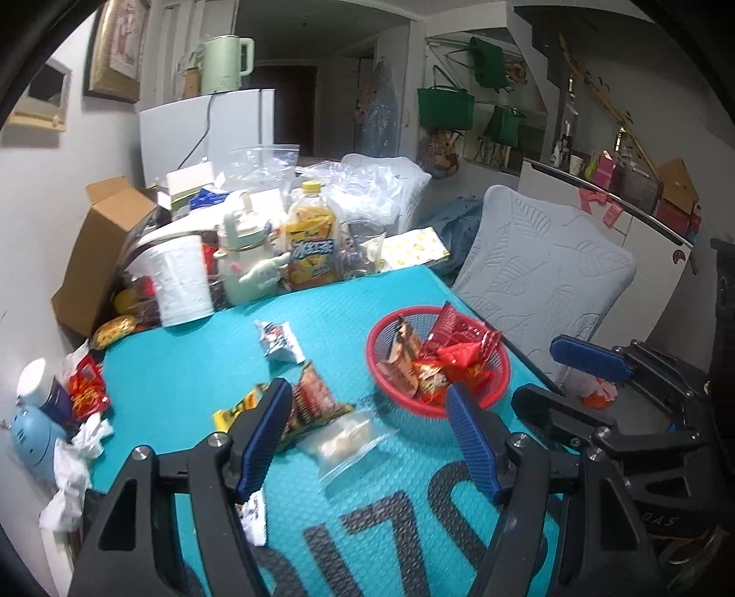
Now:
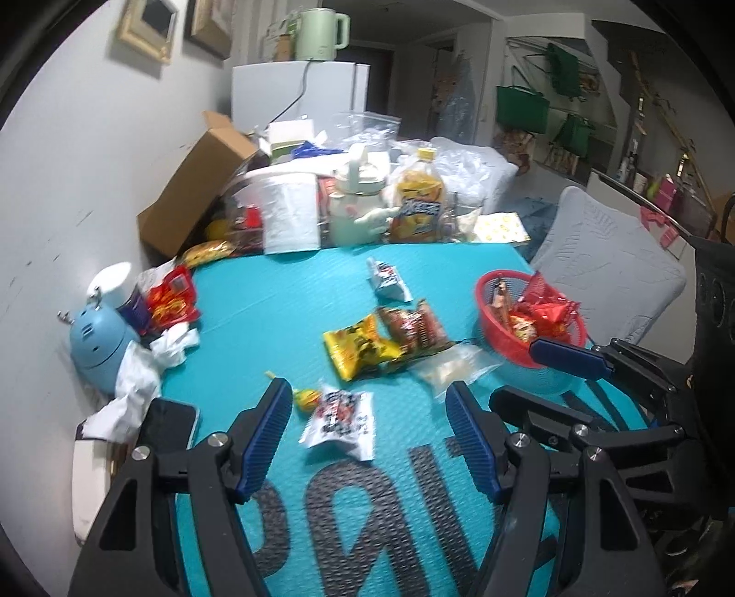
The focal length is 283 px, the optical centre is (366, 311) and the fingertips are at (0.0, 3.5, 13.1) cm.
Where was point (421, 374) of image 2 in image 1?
[310, 450]
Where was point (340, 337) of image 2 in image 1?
[225, 419]
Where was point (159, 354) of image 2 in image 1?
[81, 449]
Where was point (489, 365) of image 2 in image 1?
[380, 436]
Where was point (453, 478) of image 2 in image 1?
[352, 555]
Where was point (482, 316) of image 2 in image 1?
[375, 376]
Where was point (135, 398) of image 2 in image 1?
[71, 491]
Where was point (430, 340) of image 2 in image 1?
[313, 415]
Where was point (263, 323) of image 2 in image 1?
[163, 407]
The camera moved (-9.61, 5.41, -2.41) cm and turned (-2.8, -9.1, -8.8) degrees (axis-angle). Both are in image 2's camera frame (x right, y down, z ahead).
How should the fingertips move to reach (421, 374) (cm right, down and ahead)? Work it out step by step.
Same point in image 1: (310, 450)
Lens distortion: too large to triangulate
Estimated depth ≈ 30.0 cm
Right of the camera ≈ 6.0 cm
Down from the camera ≈ 7.0 cm
Offset = (right, down, depth) - fingertips = (6.0, 7.0, 30.0) - (0.0, 3.5, 13.1) = (6.0, 3.5, 16.9) cm
Is that point where the fingertips would close? no
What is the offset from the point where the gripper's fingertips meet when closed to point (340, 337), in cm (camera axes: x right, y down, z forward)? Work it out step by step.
Same point in image 1: (225, 419)
Lens distortion: too large to triangulate
Estimated depth ≈ 31.6 cm
Right of the camera = (x - centre x) × depth / focal length = (340 - 366) × 31.6 / 283 = -2.9 cm
Down from the camera = (y - centre y) × depth / focal length = (337 - 311) × 31.6 / 283 = 2.9 cm
Offset = (right, down, depth) - fingertips = (-2.9, 2.9, 31.6) - (0.0, 3.5, 13.1) = (-2.9, -0.6, 18.5) cm
Is that point where the fingertips would close? no
